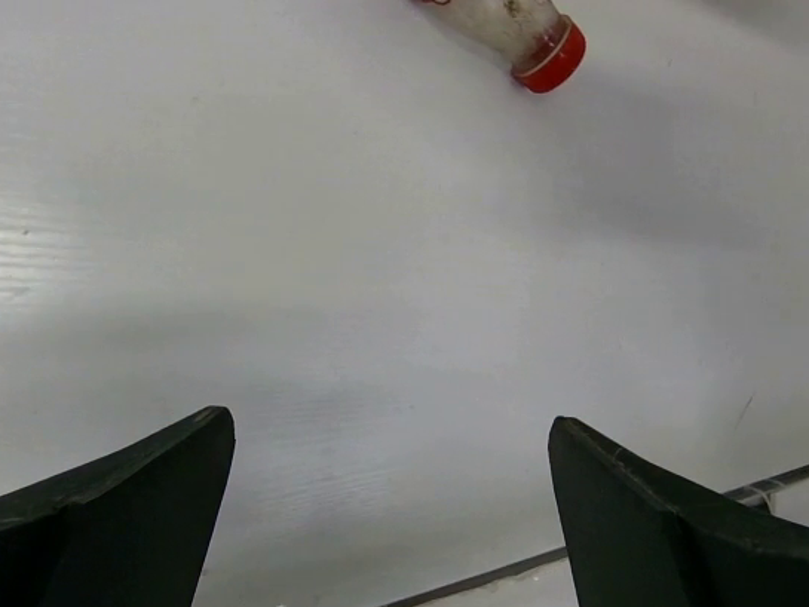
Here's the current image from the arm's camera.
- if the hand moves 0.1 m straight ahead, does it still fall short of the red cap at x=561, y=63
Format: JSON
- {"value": true}
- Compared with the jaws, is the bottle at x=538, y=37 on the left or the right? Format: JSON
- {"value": "right"}
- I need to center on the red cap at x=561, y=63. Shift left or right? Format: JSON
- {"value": "right"}
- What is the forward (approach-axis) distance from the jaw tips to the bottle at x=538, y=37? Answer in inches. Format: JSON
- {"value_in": 9.9}
